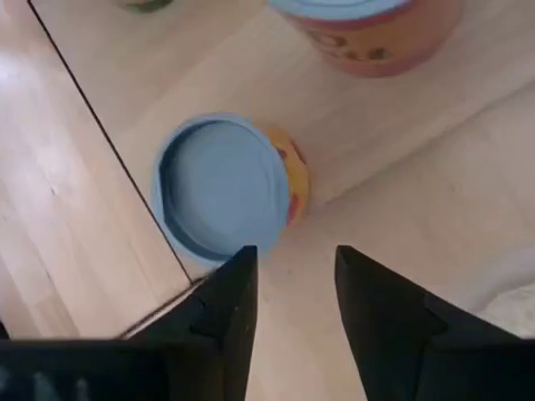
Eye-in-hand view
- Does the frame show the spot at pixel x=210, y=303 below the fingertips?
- Yes.
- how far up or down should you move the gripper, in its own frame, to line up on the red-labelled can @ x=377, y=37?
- Up by 6.2 cm.
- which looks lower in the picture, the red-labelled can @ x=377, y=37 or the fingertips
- The fingertips.
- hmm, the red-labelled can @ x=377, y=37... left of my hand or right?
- Right.
